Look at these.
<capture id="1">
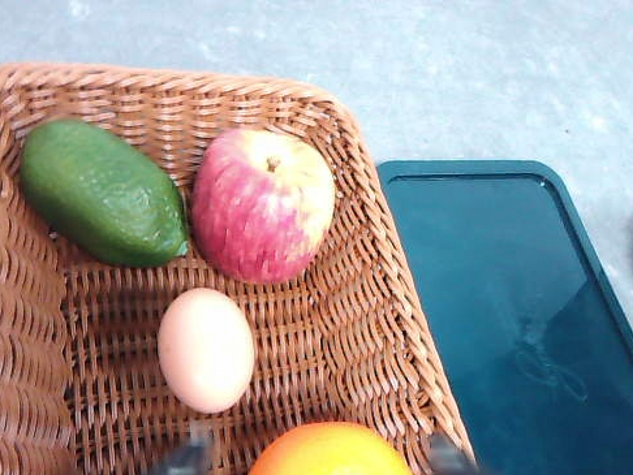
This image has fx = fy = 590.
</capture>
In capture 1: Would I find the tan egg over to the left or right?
left
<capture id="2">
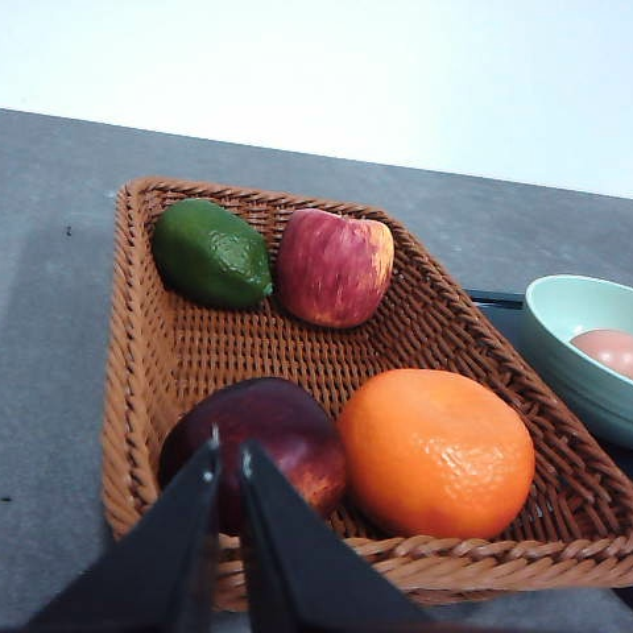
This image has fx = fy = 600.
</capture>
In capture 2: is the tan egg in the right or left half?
right
